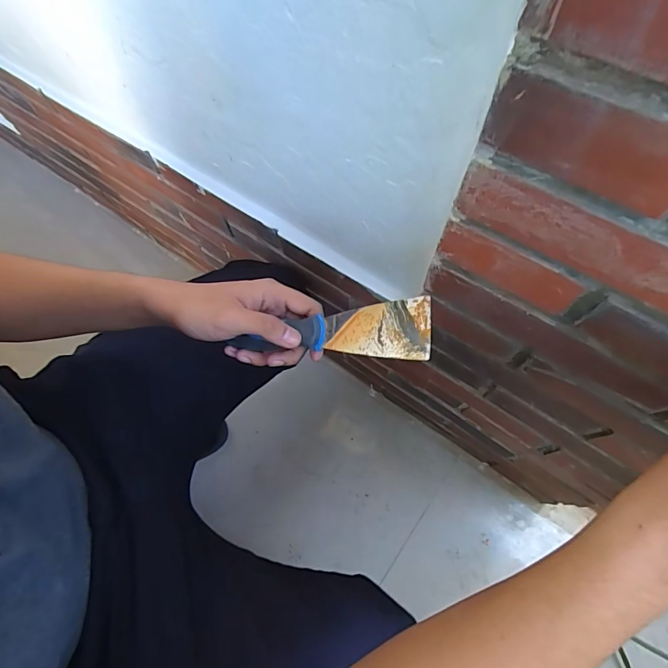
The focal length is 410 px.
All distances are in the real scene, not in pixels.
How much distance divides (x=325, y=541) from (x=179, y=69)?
2.545ft

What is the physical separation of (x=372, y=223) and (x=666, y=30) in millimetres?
291

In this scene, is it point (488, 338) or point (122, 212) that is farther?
point (122, 212)

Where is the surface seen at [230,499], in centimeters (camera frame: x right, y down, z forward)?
(-20.6, 32.9, 82.4)

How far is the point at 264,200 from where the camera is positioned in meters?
0.551

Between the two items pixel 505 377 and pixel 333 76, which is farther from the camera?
pixel 505 377

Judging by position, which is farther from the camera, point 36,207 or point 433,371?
point 36,207

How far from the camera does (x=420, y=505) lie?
0.797 metres

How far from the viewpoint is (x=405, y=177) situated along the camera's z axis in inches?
13.74

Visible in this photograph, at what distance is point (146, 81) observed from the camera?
1.659 ft

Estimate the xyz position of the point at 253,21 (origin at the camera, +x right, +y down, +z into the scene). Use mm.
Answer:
(-61, -238, 316)

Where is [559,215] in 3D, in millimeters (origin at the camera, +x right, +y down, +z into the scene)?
(143, -75, 264)

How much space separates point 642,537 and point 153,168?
74.0 cm

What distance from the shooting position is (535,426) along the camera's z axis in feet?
1.789

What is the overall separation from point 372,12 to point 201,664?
555mm

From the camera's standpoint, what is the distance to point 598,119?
204mm

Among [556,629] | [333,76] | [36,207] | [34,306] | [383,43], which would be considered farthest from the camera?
[36,207]

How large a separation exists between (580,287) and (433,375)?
1.131 ft

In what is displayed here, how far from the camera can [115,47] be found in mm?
491

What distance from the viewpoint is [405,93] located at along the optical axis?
288 mm

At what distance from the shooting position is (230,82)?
0.401 meters

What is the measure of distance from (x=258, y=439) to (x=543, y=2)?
2.709 feet

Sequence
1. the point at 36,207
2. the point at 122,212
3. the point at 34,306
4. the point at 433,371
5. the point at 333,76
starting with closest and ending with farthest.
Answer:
the point at 333,76, the point at 34,306, the point at 433,371, the point at 122,212, the point at 36,207
